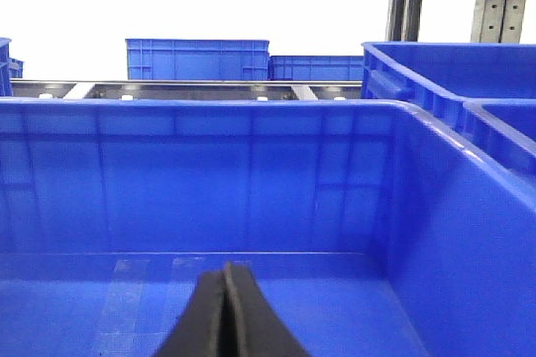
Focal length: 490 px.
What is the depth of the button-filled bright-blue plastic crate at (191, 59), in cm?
145.2
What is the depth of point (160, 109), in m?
0.43
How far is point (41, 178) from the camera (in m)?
0.46
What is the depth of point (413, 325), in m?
0.40
